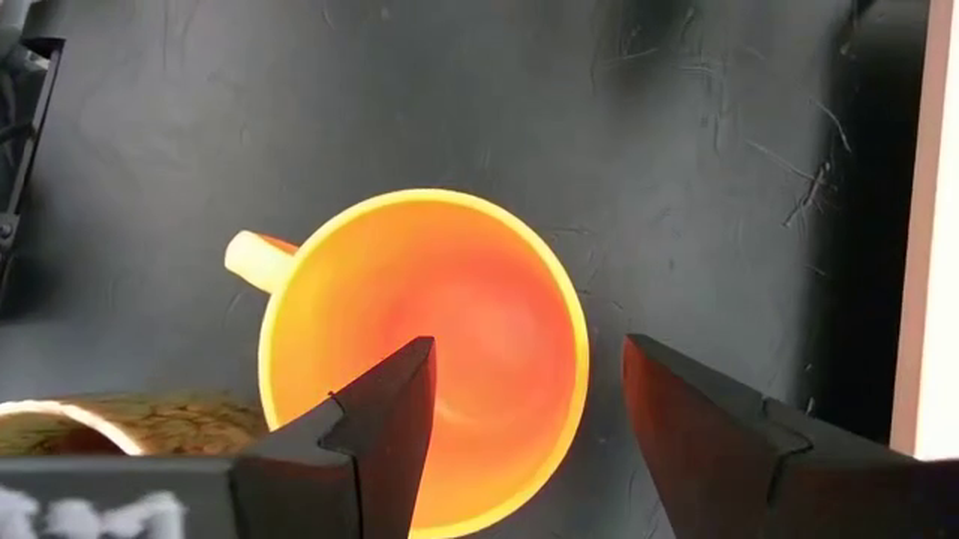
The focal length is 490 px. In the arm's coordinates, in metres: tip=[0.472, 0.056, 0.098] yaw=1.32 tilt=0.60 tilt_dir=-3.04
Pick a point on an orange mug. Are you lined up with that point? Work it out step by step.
Orange mug: at (487, 330)
Where the gripper would land if lowered vertically: (557, 363)
Gap right in the image ≈ -0.028 m
Gap up in the image ≈ 0.012 m
Image right, in the arm's axes = (cos(yaw), sin(yaw)) = (cos(1.32), sin(1.32)) = (0.248, 0.969)
Image up, in the arm's axes = (-sin(yaw), cos(yaw)) = (-0.969, 0.248)
Move = gap right * image right + gap up * image up = -0.028 * (0.248, 0.969) + 0.012 * (-0.969, 0.248) = (-0.019, -0.024) m
New position = tip + move = (0.472, 0.056) + (-0.019, -0.024) = (0.453, 0.032) m
Distance to move = sqrt((-0.019)^2 + (-0.024)^2) = 0.031 m
Lined up (within 0.02 m)? 0.031 >= 0.02, so no
